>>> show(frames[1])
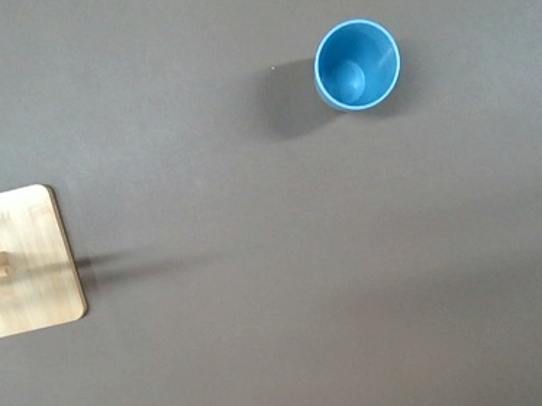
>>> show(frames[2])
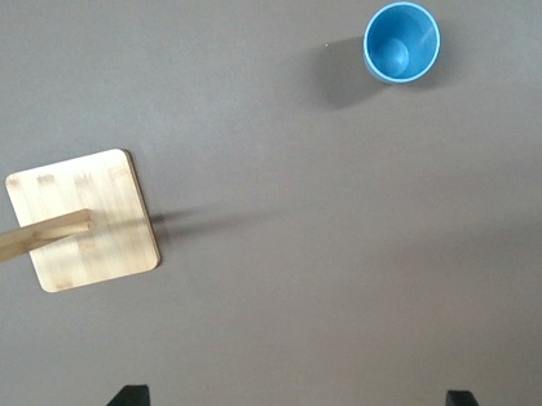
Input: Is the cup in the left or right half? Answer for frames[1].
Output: right
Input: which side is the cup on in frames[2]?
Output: right
